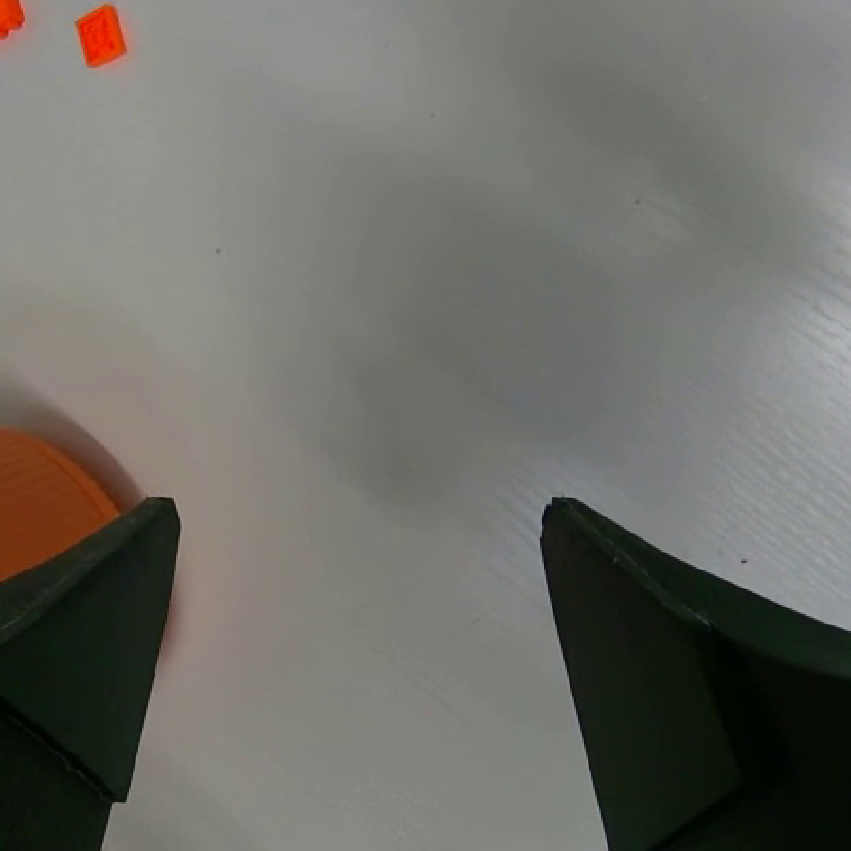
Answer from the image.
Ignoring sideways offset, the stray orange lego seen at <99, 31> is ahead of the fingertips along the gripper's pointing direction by 19 centimeters.
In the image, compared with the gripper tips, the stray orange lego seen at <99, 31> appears higher.
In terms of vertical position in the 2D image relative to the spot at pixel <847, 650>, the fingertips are further up.
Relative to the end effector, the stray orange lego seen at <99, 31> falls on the left.
